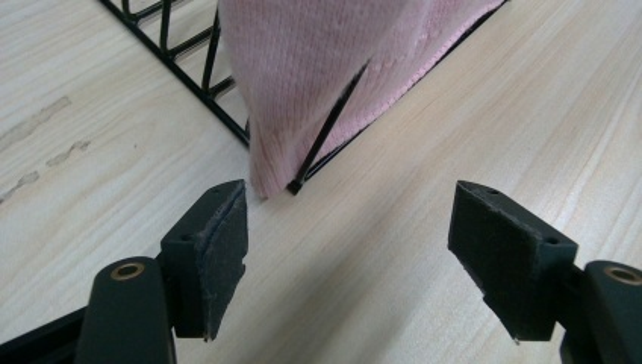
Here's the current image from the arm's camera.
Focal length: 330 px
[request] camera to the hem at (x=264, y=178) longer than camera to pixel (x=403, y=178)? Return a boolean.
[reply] false
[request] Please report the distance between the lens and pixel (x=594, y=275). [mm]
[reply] 61
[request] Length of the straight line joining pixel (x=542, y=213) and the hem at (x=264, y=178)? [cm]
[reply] 13.1
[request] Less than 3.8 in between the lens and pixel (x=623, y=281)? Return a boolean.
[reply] true
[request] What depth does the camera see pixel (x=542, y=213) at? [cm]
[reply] 15.5
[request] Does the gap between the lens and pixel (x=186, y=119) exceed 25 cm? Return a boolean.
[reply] false
